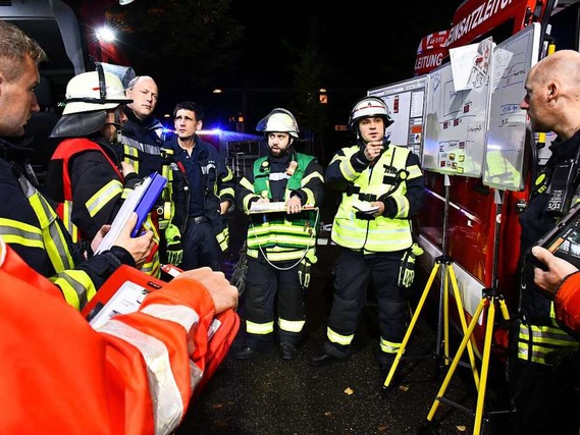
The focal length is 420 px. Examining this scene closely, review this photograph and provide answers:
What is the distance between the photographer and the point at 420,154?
4338 mm

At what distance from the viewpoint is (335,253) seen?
6.95 metres

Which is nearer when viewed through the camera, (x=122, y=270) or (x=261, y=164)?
(x=122, y=270)

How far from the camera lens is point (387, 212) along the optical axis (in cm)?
344

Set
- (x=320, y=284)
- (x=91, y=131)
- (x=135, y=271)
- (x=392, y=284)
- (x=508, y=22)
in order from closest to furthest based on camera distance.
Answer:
1. (x=135, y=271)
2. (x=91, y=131)
3. (x=508, y=22)
4. (x=392, y=284)
5. (x=320, y=284)

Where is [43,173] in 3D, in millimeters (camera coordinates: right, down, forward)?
(-3075, -546, 5143)

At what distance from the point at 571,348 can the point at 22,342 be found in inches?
91.2

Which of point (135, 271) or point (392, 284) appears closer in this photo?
point (135, 271)

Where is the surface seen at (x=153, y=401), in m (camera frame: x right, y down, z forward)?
(-0.26, 0.35, 0.79)

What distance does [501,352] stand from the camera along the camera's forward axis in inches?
117

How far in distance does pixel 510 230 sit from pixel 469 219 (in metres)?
0.51

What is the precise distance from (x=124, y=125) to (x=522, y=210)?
9.82 feet

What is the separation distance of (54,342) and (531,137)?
2596mm

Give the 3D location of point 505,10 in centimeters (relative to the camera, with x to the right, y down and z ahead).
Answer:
(151, -146, 296)

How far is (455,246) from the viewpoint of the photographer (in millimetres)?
3617

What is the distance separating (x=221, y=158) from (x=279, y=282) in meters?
1.58

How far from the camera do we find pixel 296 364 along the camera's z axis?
3795 mm

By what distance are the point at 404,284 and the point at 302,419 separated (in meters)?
1.35

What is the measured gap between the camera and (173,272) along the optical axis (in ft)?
5.21

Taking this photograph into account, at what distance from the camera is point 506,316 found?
8.31 ft

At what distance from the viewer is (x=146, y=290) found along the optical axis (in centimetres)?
121

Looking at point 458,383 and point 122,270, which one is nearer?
point 122,270

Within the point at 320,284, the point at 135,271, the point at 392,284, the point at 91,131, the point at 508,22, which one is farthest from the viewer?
the point at 320,284
